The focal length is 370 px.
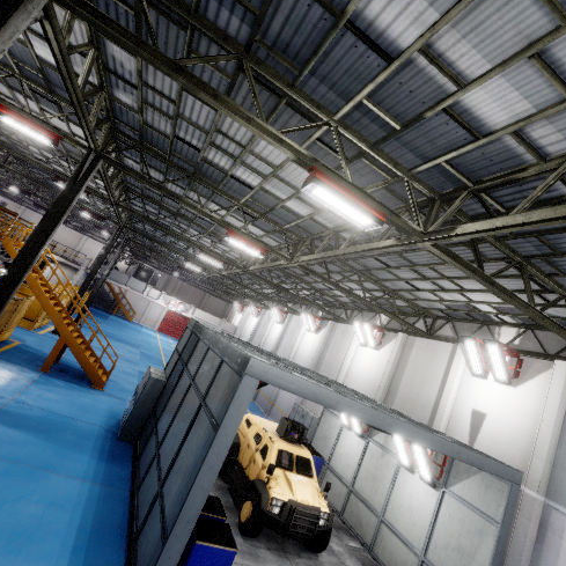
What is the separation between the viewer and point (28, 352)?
19.0 metres

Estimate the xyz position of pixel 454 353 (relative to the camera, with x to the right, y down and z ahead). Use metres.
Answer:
(7.23, 2.93, 15.11)

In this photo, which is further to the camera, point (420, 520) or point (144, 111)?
point (420, 520)

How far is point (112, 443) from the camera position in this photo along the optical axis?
12.9 m

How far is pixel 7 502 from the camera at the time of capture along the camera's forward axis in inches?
325

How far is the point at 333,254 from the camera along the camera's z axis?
1121cm

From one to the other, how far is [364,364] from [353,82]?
16972 millimetres

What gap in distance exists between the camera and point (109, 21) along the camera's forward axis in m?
5.52

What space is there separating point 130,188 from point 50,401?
1065 cm

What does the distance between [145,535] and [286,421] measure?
5.45 m

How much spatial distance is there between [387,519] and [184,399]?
25.5 feet

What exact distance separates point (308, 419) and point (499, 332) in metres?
12.2

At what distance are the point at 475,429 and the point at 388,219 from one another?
32.2 feet

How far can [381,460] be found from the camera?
13.6 m

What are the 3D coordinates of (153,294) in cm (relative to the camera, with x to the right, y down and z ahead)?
(-1489, 118, 4519)

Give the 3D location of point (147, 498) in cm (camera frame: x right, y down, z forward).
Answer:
(-298, 481, 900)

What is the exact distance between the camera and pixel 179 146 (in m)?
11.6

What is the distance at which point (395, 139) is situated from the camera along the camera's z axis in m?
6.60

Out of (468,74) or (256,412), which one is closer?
(468,74)

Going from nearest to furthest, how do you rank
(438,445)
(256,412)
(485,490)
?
(438,445) < (485,490) < (256,412)

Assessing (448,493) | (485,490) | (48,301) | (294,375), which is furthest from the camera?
(48,301)

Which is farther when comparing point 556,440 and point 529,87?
point 556,440

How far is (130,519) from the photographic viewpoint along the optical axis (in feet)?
30.4
